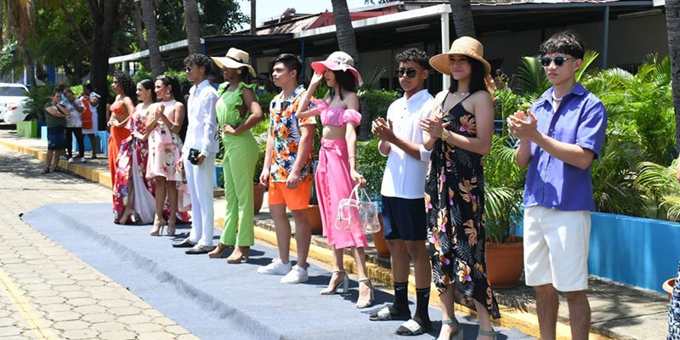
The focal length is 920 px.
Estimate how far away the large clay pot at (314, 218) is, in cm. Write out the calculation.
Edge pixels: (312, 204), (317, 234)
Physical size ≈ 33.3 cm
Size in the image = √((317 - 312)² + (234 - 204)²) = 30 px
Distance from the camera = focal length · physical size / size in the image = 920 · 33.3 / 30 = 1021.2 cm
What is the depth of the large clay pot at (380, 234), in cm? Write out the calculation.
Edge pixels: (378, 214), (388, 258)
Physical size ≈ 41.7 cm
Size in the image = √((388 - 378)² + (258 - 214)²) = 45 px
Distance from the camera = focal length · physical size / size in the image = 920 · 41.7 / 45 = 852.5 cm
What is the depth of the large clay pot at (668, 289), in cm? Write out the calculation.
Edge pixels: (672, 278), (668, 299)
Physical size ≈ 10.5 cm
Size in the image = √((672 - 668)² + (299 - 278)²) = 21 px
Distance from the camera = focal length · physical size / size in the image = 920 · 10.5 / 21 = 460.0 cm
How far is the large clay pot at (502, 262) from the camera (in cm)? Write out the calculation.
Edge pixels: (504, 242), (504, 288)
Physical size ≈ 35.0 cm
Size in the image = 288 - 242 = 46 px
Distance from the camera = focal length · physical size / size in the image = 920 · 35.0 / 46 = 700.0 cm
